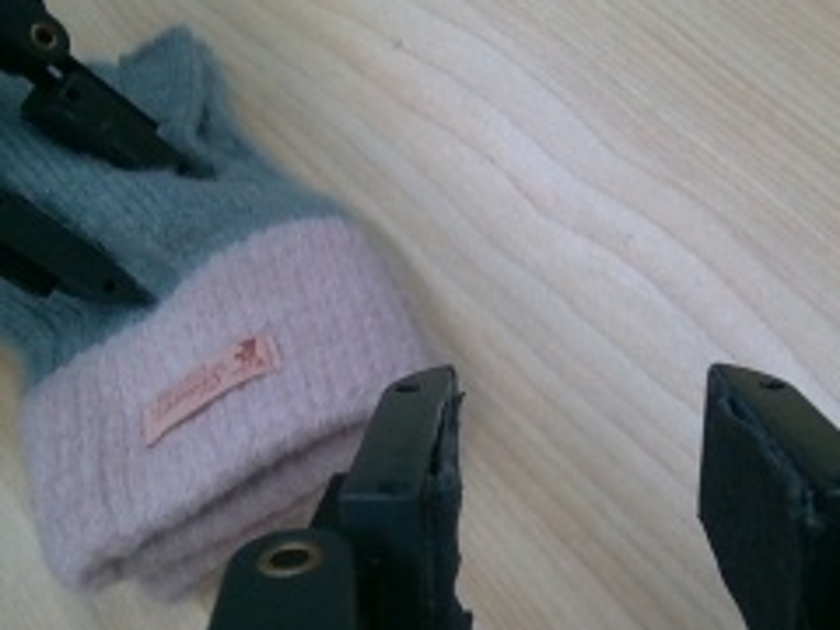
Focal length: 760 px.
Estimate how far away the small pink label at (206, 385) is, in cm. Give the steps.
True size ≈ 3.2 cm
Edges: (145, 423), (274, 344)
Size in pixels = √((274 − 145)² + (423 − 344)²) = 151 px
Distance = focal length × true size / size in pixels = 760 × 3.2 / 151 = 16.1 cm
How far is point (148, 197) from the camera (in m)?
0.179
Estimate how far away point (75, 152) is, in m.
0.178
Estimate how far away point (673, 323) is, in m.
0.191
